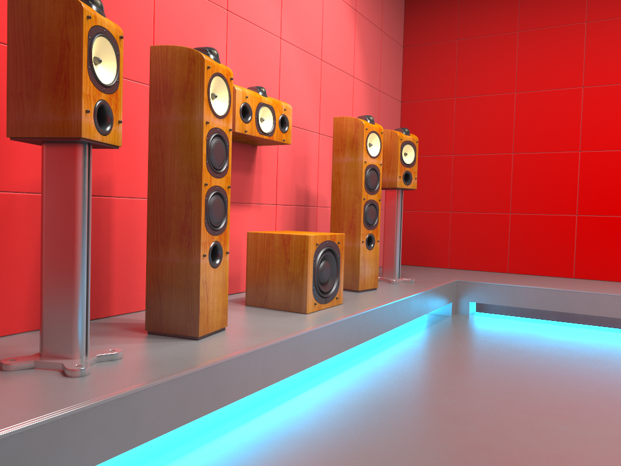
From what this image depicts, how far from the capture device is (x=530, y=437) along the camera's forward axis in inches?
69.0

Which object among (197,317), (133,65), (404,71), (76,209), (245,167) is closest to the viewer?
(76,209)

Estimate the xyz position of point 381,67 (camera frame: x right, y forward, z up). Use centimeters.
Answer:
(60, 454, 139)

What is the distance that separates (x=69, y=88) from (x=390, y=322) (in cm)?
197

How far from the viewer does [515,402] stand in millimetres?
2081

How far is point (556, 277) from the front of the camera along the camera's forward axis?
169 inches

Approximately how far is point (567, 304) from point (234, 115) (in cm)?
252

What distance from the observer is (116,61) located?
5.20 ft

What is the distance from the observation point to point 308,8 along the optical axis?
349 centimetres

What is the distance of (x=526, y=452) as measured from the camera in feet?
5.37

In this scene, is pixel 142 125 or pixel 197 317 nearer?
pixel 197 317

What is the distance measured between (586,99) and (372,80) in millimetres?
1668

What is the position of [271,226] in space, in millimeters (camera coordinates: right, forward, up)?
(-232, 3241, 42)

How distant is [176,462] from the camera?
1512mm

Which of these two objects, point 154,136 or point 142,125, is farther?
point 142,125

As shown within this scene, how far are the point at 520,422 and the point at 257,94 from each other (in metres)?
1.87

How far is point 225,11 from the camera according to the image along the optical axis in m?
2.79

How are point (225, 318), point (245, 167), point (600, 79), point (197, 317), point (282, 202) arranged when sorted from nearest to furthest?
point (197, 317), point (225, 318), point (245, 167), point (282, 202), point (600, 79)

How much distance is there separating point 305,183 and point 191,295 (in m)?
1.80

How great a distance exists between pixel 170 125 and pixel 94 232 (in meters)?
0.59

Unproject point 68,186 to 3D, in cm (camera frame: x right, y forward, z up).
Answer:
(-68, 152, 13)

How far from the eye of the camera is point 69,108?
4.71 ft

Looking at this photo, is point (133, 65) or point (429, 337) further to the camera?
point (429, 337)
